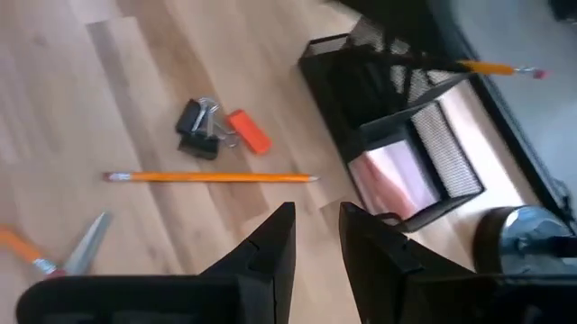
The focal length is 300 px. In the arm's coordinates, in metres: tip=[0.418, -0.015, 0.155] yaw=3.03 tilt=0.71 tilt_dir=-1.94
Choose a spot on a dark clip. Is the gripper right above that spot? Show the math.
Dark clip: at (198, 119)
Spot straight below the gripper: (266, 241)
Offset right in the image ~ -0.068 m
Offset up in the image ~ 0.105 m
Image right, in the arm's axes = (cos(yaw), sin(yaw)) = (cos(3.03), sin(3.03)) = (-0.994, 0.111)
Image up, in the arm's axes = (-sin(yaw), cos(yaw)) = (-0.111, -0.994)
Move = offset right * image right + offset up * image up = -0.068 * (-0.994, 0.111) + 0.105 * (-0.111, -0.994) = (0.056, -0.112) m
New position = tip + move = (0.418, -0.015) + (0.056, -0.112) = (0.474, -0.127) m
Distance to move = sqrt(0.056**2 + (-0.112)**2) = 0.125 m
Lined up (within 0.02 m)? 0.125 >= 0.02, so no
